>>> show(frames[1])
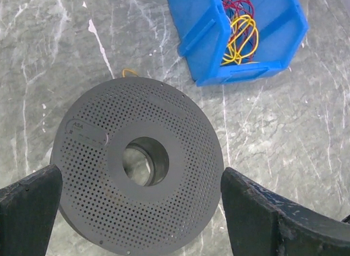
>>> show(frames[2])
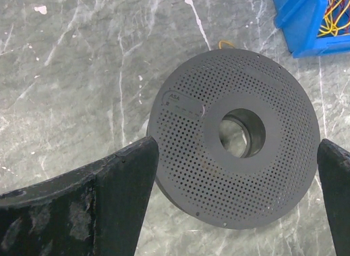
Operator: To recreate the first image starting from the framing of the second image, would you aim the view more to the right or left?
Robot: right
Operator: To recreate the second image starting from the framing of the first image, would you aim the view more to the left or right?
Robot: left
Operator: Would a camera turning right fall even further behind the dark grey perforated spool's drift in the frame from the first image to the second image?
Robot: no
